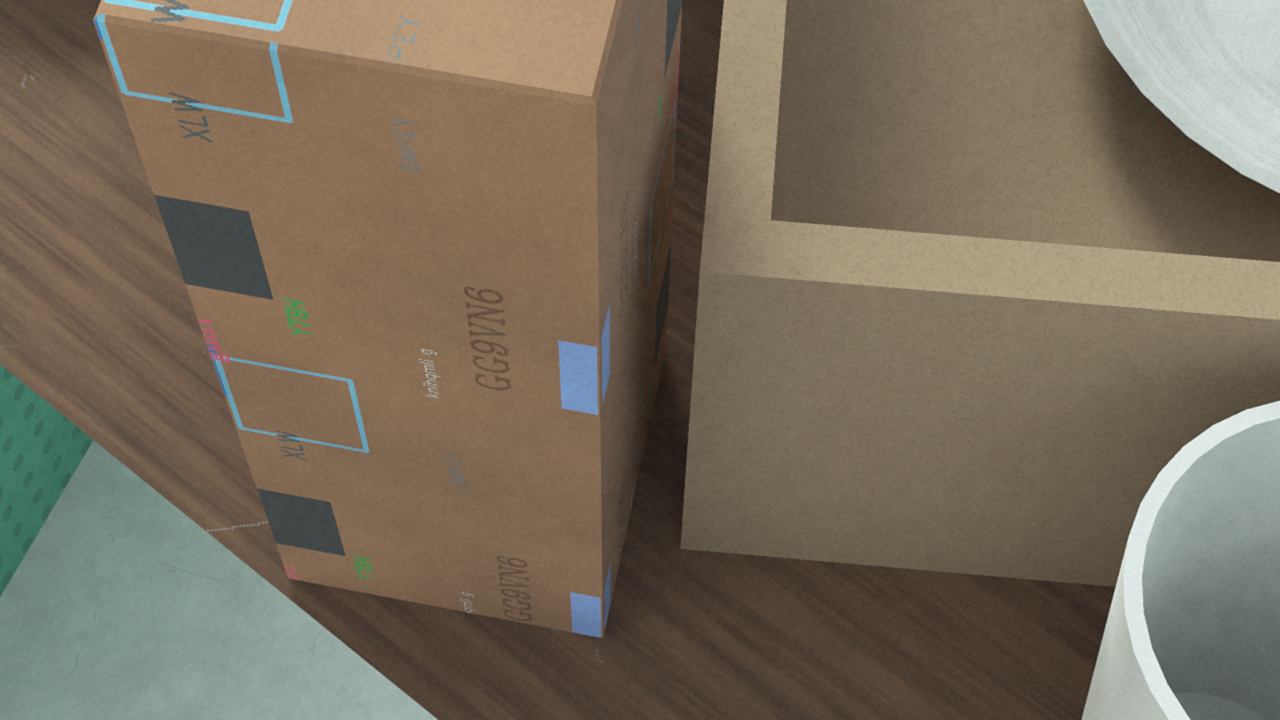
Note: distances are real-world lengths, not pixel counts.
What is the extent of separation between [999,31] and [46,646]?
41.14 inches

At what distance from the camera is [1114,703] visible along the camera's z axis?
368mm

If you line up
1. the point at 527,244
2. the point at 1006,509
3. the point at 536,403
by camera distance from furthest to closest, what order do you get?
the point at 1006,509
the point at 536,403
the point at 527,244

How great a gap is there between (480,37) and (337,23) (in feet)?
0.06

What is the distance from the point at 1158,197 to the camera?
20.21 inches

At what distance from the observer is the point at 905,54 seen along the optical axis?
0.53 meters

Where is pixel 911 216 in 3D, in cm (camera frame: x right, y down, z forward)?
(6.5, -3.4, 51.0)

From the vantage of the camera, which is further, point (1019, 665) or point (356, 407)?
point (1019, 665)

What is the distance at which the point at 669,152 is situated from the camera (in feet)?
1.35

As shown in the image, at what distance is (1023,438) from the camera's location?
1.347ft

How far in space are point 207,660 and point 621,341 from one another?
1093 mm

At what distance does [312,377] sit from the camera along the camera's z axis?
37.7 centimetres

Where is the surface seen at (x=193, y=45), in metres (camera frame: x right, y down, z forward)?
(-0.061, -0.043, 0.293)

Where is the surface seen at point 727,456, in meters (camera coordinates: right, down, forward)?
(0.018, 0.019, 0.429)

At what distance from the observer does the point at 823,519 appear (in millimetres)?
452

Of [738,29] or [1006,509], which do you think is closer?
[738,29]

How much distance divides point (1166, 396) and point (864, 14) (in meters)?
0.18

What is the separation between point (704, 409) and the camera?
41.2cm

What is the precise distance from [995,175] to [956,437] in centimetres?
12.1

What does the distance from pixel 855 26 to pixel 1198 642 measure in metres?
0.18

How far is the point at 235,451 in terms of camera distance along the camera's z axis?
18.99 inches

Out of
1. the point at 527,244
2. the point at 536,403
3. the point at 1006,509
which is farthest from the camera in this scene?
the point at 1006,509
